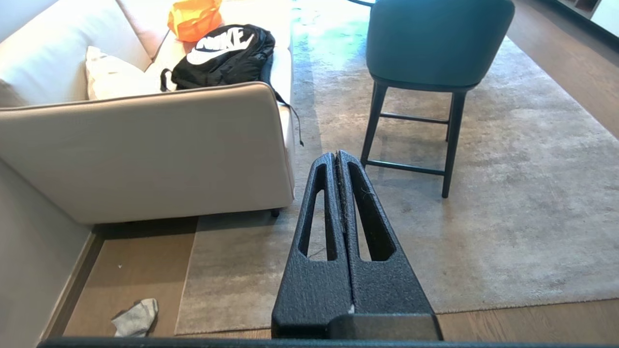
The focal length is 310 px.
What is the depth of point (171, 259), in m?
1.235
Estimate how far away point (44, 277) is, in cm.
104.3
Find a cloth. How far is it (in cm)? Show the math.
Location: (135, 316)
Edge pixels: (114, 317), (157, 317)
Size in the image = 157 − 114 = 43 px
Real size ≈ 13.8 cm
Depth = focal length × real size / size in the image = 310 × 13.8 / 43 = 99.5 cm
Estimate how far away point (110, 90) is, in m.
0.975
